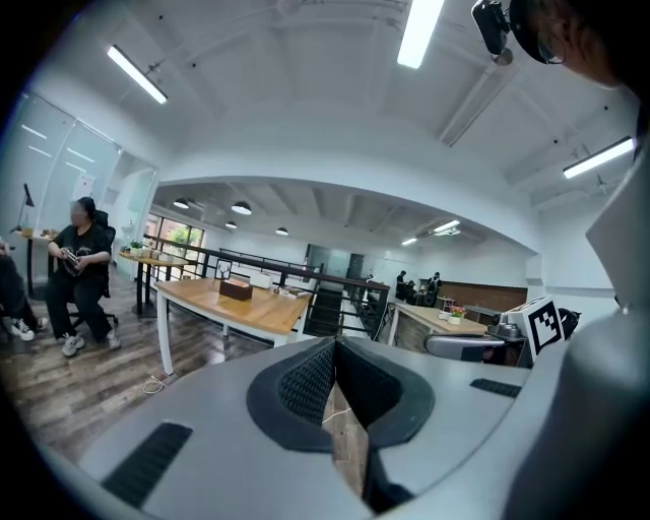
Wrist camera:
what depth is the spot at pixel (399, 253) at
Tell me briefly.
It's roughly 5.33 m from the lens.

Find the distance between the spot at pixel (199, 283) and the camera. Tell me briefly.
The camera is 1.02 m from the spot at pixel (199, 283).

What's the camera's distance to the spot at pixel (402, 183)? Tell me briefly.
Depth: 1.84 m.

What's the range from the camera to the spot at pixel (213, 282)? Tell me briefly.
I'd say 1.17 m.

Taking depth into account, what's the distance between the spot at pixel (213, 282) and the spot at pixel (464, 216)? Tell me briefly.
3.15 m or so.

What distance is the spot at pixel (371, 181) from the camera at? Tell me briefly.
The spot at pixel (371, 181) sits about 1.86 m away.

At what distance from the camera does the spot at pixel (419, 192) appear? Tell me briefly.
The depth is 1.82 m.

